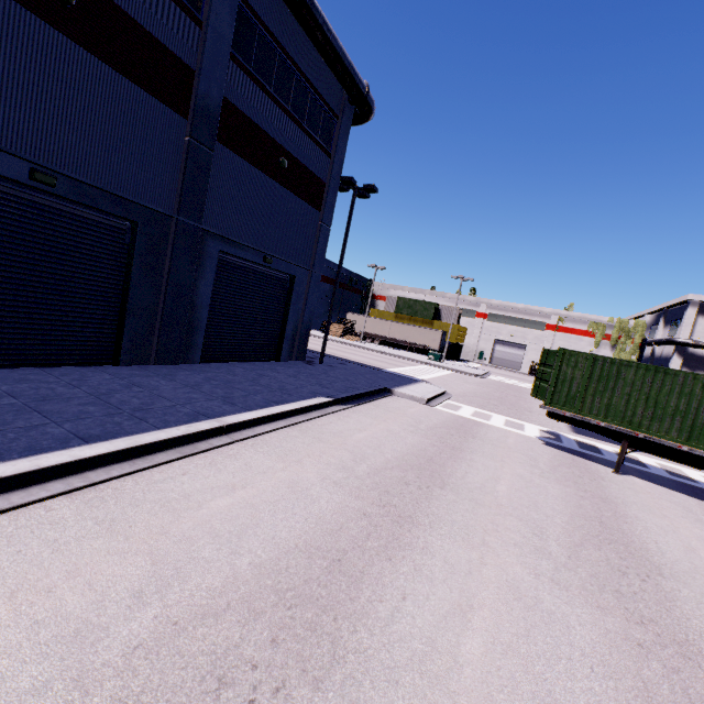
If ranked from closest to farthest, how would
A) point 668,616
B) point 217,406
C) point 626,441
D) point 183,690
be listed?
point 183,690 < point 668,616 < point 217,406 < point 626,441

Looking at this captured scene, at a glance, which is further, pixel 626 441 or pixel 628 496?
pixel 626 441

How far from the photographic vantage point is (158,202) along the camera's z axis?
35.8ft

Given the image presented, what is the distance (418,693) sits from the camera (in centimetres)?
315

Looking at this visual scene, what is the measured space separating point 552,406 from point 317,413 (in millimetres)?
8386

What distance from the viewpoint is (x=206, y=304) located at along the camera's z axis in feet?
43.7

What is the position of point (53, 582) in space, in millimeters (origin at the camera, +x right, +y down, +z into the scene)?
(-2956, 2281, 3484)

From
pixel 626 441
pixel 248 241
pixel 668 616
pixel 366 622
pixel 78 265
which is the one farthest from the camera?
pixel 248 241

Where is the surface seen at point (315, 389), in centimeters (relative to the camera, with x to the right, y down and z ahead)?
(-137, 142, 1312)

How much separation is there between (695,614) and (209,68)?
1700cm

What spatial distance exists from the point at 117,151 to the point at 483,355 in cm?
5949

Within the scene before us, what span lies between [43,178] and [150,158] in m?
2.98

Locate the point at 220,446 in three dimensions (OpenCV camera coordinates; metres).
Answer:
(-2.71, 1.94, 7.25)

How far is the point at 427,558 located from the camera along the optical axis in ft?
16.6

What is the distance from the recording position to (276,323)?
17.8 m

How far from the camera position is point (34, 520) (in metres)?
4.23

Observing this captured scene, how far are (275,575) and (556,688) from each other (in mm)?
3074

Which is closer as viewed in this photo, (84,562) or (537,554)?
(84,562)

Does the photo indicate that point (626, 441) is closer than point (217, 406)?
No

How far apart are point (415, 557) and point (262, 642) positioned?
2469 millimetres

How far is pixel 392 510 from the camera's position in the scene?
20.3 feet

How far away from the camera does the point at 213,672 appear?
2.97 metres

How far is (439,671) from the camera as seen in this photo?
11.1ft
